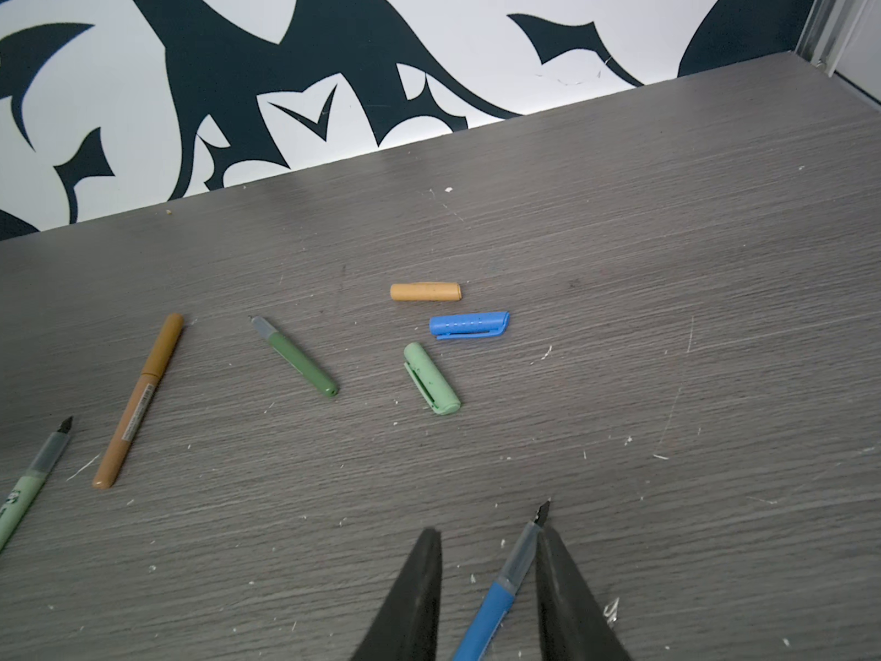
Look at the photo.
Calculate the tool-frame translation, excluding approach, that aligns the gripper with the blue pen. Report lengths in millimetres. Answer in a sentence.
=> Translate 7 millimetres right and 93 millimetres down.
hand lined up w/ the blue cap to within 20 millimetres?
=> no
What's the along-axis gap between the gripper tips and the blue pen (millimetres)? Answer in a sentence.
=> That'd be 42 millimetres.
Is the blue cap beyond where the jaws end up after a 100 millimetres advance along their pointing direction?
=> yes
